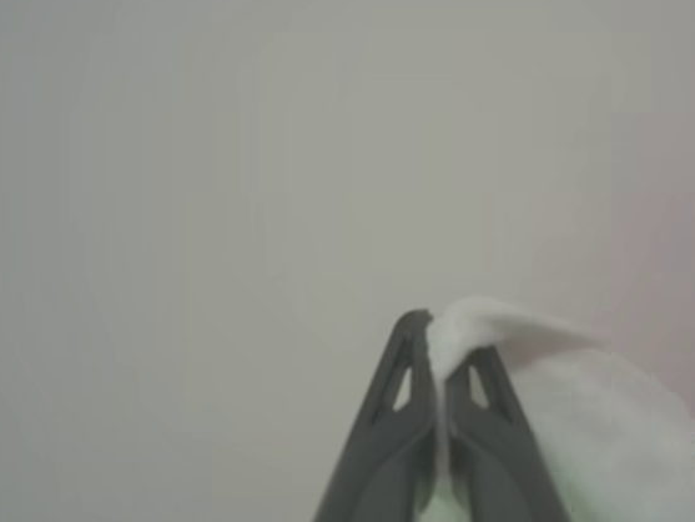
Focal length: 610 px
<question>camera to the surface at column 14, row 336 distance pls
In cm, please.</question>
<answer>26.8 cm.</answer>
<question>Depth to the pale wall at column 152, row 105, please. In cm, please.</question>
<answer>22.3 cm.</answer>
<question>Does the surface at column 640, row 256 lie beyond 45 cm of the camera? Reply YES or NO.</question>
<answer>NO.</answer>
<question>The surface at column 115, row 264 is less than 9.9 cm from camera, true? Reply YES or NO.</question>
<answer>NO.</answer>
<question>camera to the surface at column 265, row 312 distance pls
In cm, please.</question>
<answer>24.5 cm.</answer>
